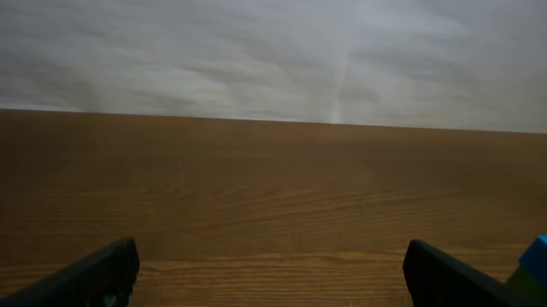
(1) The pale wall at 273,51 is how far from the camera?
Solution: about 57.8 cm
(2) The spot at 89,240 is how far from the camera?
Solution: about 30.8 cm
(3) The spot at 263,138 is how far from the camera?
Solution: about 57.2 cm
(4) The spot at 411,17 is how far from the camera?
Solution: about 57.4 cm
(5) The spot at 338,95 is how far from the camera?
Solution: about 64.5 cm
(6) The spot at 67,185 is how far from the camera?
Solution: about 38.4 cm
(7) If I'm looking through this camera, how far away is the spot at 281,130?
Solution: about 62.0 cm
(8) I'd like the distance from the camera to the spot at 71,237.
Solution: about 30.9 cm
